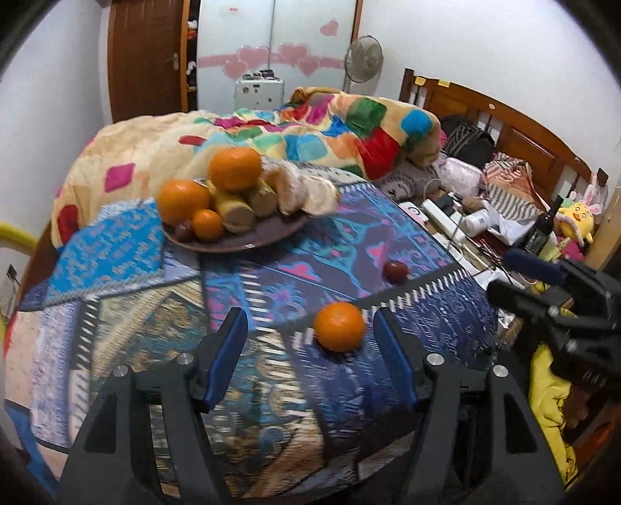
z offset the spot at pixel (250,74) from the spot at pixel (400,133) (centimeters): 84.0
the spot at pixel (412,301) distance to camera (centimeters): 20.8
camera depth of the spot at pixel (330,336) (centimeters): 15.3
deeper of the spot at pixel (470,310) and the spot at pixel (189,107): spot at pixel (189,107)
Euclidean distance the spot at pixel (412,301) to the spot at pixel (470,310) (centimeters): 7.3
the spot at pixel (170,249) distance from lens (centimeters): 23.7
